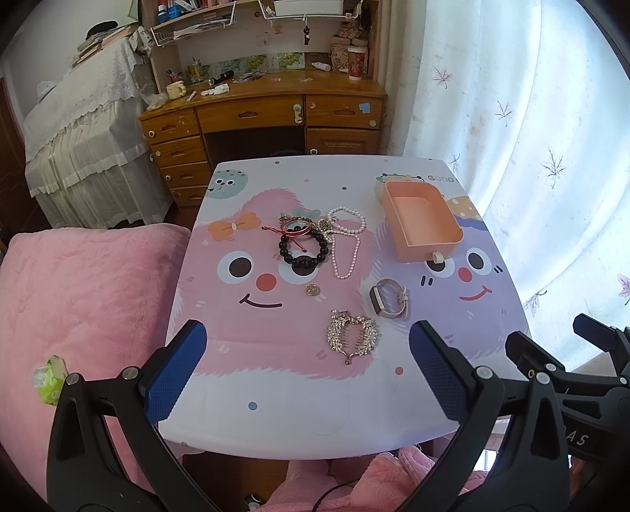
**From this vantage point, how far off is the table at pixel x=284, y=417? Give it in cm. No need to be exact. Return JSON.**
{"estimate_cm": 27}

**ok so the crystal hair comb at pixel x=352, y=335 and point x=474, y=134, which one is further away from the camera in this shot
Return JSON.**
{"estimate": "point x=474, y=134"}

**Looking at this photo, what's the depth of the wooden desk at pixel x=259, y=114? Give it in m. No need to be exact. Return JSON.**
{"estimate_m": 0.96}

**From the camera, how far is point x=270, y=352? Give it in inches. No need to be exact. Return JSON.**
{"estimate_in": 13}

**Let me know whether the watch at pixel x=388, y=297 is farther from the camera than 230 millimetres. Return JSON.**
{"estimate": true}

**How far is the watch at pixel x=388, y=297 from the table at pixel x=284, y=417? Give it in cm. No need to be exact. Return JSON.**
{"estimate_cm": 25}

